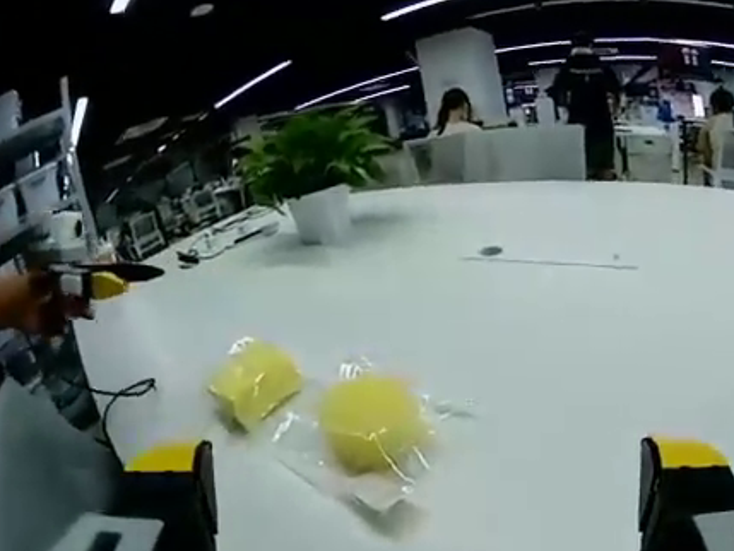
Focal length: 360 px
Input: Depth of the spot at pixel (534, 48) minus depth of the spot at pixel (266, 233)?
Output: ~120.0 inches
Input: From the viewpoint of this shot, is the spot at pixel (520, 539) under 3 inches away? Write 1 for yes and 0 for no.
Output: 0
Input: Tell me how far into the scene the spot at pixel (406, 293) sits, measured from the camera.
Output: ~20.5 inches
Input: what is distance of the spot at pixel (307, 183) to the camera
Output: ~31.9 inches
